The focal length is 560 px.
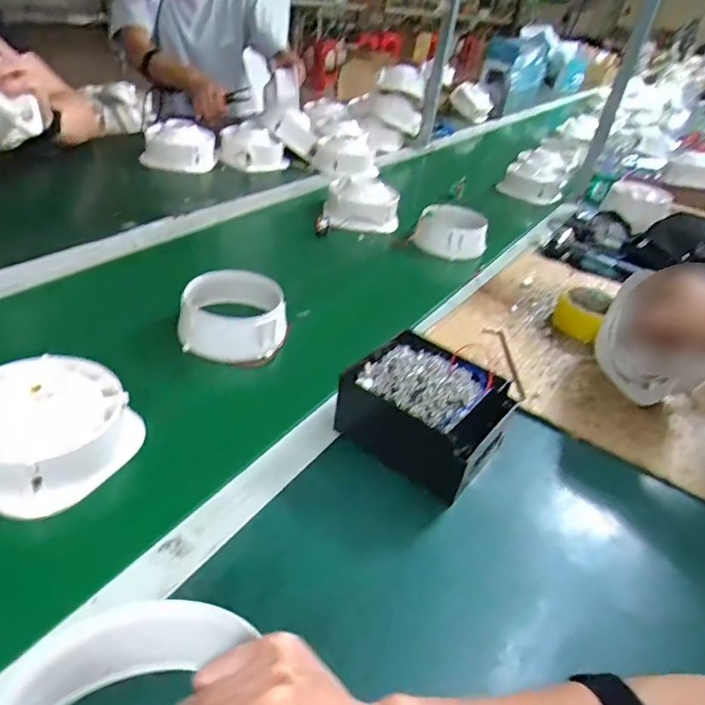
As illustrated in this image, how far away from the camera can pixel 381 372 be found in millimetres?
535

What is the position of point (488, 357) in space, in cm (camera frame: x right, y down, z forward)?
(17.3, 0.6, 71.1)

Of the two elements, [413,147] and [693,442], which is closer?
[693,442]

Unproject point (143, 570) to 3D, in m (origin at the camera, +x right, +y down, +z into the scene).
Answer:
(-0.150, 0.156, 0.399)

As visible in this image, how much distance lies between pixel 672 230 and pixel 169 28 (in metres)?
1.465

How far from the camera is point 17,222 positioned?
949mm

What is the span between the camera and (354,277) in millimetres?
1008

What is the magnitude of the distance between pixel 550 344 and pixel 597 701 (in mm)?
537

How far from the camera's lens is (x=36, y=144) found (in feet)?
3.122

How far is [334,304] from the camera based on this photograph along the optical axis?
1011 millimetres

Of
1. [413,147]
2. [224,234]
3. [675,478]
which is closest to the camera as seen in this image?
[675,478]

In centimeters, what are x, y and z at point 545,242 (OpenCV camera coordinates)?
(36.6, -20.8, 105.6)

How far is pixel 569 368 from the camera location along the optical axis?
0.712 m

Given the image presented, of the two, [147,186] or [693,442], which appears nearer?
[693,442]

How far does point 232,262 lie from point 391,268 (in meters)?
0.282

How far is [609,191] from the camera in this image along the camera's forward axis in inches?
49.21

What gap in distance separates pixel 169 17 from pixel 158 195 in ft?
2.853

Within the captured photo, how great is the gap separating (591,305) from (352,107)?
1082 millimetres

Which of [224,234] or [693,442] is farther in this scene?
[224,234]

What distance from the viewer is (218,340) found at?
2.059ft

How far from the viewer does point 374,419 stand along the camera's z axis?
0.516 meters

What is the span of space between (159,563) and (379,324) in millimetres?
669

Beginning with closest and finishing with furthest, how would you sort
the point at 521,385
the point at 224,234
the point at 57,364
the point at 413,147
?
1. the point at 57,364
2. the point at 521,385
3. the point at 224,234
4. the point at 413,147
